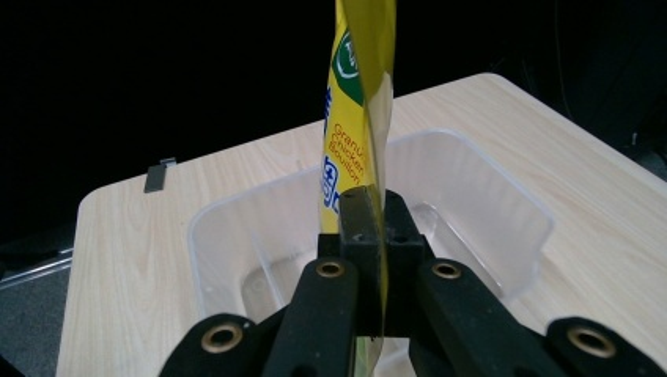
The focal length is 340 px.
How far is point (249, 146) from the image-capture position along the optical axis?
0.45 meters

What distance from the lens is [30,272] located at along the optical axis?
3.539 ft

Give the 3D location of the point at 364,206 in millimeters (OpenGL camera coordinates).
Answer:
(8, -5, -92)

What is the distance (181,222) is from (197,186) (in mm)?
54

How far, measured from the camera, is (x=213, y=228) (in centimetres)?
26.1

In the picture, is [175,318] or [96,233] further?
[96,233]

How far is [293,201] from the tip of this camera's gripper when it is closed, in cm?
18.0

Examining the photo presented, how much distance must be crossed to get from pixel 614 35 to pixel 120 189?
135.2cm

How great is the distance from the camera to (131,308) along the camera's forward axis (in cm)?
30.3

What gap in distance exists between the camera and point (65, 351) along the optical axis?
28.1 centimetres

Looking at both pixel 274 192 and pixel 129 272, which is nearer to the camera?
pixel 274 192

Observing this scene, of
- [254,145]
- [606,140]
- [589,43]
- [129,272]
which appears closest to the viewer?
[129,272]

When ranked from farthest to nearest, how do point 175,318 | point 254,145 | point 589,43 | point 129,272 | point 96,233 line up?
point 589,43, point 254,145, point 96,233, point 129,272, point 175,318

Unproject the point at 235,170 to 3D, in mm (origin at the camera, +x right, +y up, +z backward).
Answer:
(-120, 22, -418)

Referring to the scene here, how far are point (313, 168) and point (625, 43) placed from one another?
123.1cm

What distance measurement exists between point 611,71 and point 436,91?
954mm

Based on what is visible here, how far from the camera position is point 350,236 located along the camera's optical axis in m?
0.08

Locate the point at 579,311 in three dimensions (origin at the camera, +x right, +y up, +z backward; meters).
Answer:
(0.202, -0.101, -0.278)

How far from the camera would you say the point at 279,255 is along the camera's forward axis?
0.32 meters

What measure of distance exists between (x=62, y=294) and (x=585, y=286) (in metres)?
1.29

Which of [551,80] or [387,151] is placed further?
[551,80]

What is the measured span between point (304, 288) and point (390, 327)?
0.090ft

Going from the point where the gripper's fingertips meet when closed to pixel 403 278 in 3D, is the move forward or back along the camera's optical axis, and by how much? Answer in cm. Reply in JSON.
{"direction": "back", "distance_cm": 3.6}

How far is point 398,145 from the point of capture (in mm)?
298

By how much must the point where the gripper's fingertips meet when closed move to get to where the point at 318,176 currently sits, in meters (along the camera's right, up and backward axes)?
(-0.021, 0.016, -0.171)

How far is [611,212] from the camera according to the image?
34.2 cm

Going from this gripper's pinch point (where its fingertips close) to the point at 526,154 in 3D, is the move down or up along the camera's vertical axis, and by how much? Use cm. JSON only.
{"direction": "up", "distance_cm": 4.7}
